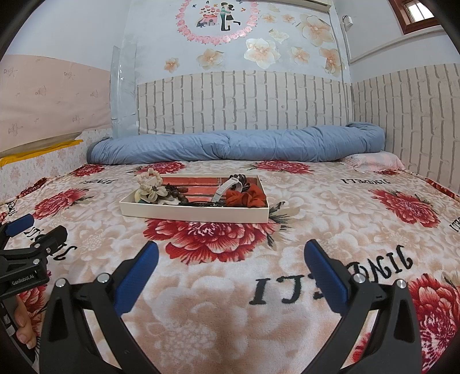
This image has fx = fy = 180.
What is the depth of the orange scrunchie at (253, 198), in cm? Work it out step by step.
Real span ≈ 8.3 cm
Edges: (226, 196), (265, 195)
Span in the image = √((265 - 226)² + (196 - 195)²) = 39 px
Depth = focal length × real span / span in the image = 180 × 8.3 / 39 = 38.3 cm
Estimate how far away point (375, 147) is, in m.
0.756
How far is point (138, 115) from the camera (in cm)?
125.9
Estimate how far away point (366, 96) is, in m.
0.897
